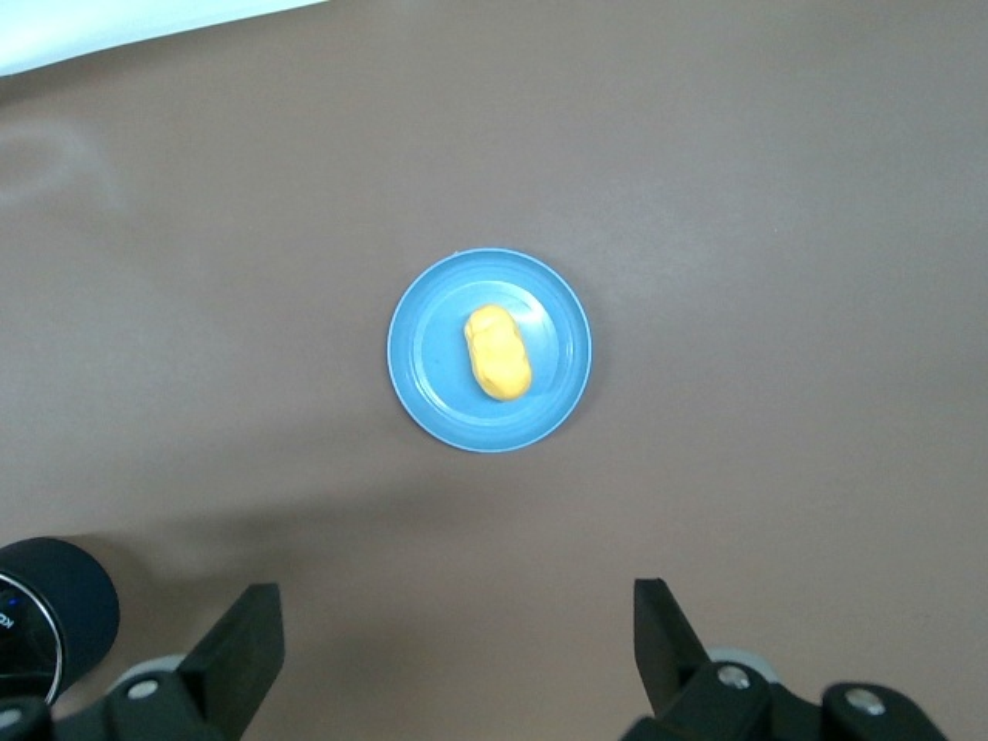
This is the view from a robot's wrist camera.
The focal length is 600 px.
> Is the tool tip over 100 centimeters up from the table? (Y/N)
N
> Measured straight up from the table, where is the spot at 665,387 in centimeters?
It's 0.0 centimeters up.
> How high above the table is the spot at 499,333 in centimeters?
It's 4.8 centimeters up.
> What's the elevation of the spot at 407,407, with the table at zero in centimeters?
Its height is 1.9 centimeters.
